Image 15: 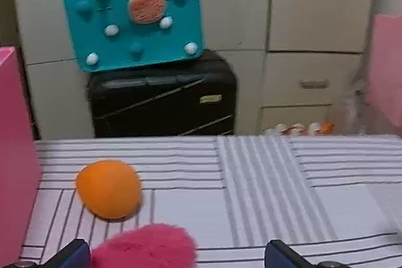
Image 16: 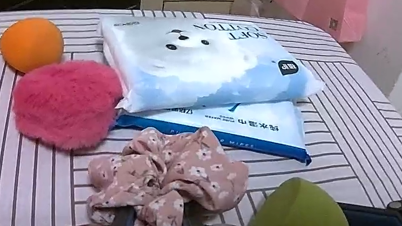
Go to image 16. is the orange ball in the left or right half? Left
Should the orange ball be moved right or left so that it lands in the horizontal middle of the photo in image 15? Right
